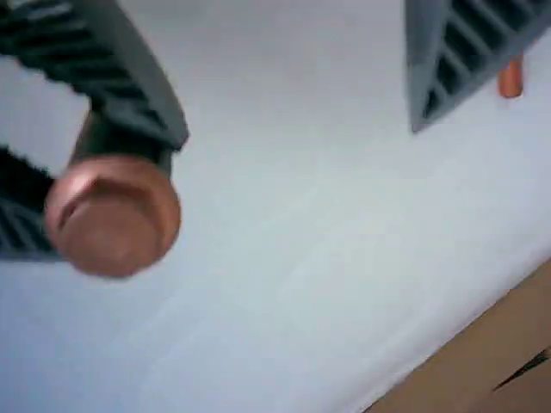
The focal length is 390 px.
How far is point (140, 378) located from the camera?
27.0 centimetres

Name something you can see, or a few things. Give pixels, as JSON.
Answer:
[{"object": "black sleeve", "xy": [120, 142]}]
